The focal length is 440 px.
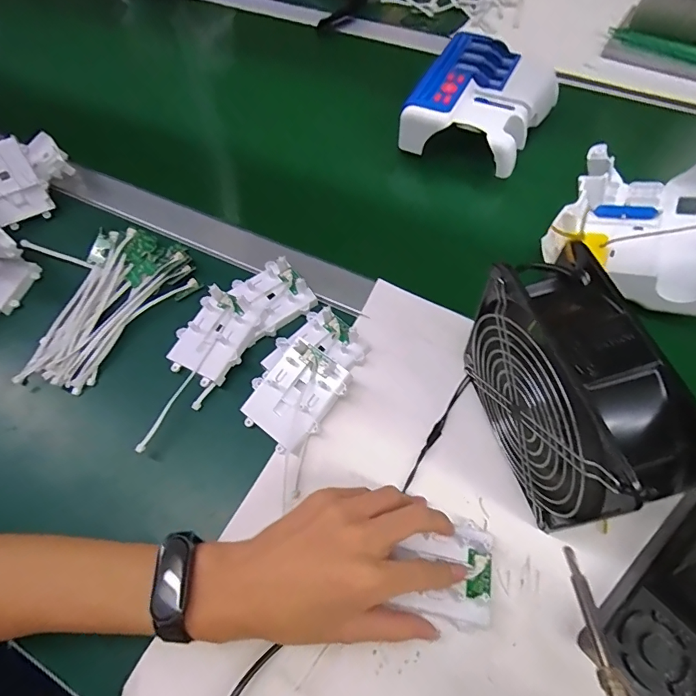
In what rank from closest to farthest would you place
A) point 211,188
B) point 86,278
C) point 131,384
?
1. point 131,384
2. point 86,278
3. point 211,188

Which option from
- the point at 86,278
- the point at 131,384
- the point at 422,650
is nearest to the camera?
the point at 422,650

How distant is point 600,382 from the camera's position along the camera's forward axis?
0.737ft

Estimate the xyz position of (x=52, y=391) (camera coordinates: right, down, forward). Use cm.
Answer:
(-26.6, 3.9, 40.0)

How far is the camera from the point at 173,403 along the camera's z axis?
1.249ft

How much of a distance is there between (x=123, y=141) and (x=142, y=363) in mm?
911

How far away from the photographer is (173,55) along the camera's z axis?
87.5 centimetres

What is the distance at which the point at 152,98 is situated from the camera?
96.9 centimetres

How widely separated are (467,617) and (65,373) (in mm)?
382

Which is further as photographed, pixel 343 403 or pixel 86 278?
pixel 86 278

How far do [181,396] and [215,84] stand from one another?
0.829 meters

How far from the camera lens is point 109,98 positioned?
965mm

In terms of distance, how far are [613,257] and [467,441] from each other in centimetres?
23.4

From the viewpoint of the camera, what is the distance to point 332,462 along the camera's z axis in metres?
0.358

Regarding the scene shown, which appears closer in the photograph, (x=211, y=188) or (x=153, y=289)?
(x=153, y=289)

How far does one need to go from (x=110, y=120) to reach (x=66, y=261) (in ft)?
2.429

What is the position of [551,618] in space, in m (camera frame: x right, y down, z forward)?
(0.139, 0.185, 0.303)

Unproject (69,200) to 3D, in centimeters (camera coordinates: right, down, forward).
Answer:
(-31.7, -16.8, 50.5)

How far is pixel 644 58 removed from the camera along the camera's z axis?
564 millimetres

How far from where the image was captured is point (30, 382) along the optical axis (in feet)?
1.309

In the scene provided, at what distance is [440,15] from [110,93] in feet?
2.338

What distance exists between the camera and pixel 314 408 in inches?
14.17

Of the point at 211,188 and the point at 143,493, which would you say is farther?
the point at 211,188
